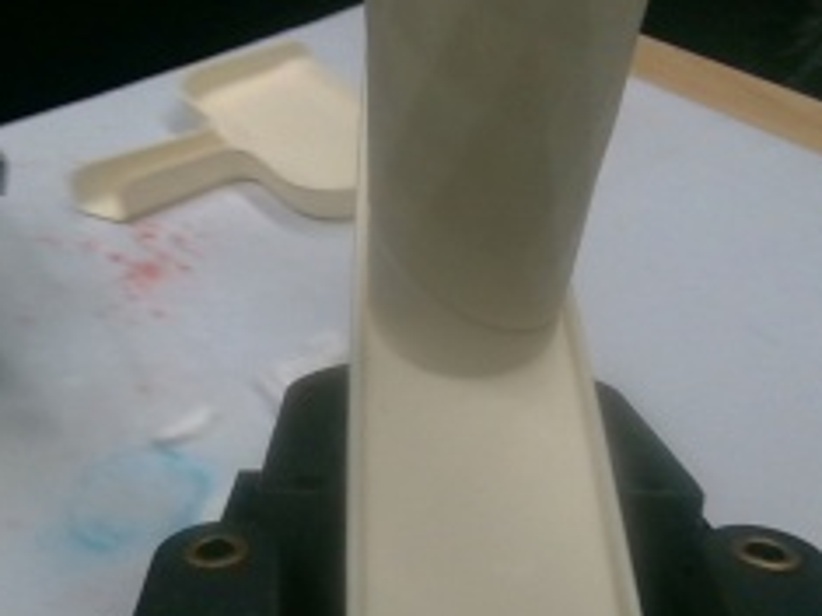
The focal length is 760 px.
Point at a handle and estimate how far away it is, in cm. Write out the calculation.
Location: (124, 187)
Opposite edges: (77, 201), (238, 152)
Apparent size = √((238 − 77)² + (201 − 152)²) = 168 px
Actual size ≈ 8.4 cm
Distance = focal length × actual size / apparent size = 760 × 8.4 / 168 = 38.0 cm
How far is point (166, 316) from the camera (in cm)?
32.9
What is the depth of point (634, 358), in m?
0.305
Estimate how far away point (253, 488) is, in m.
0.085
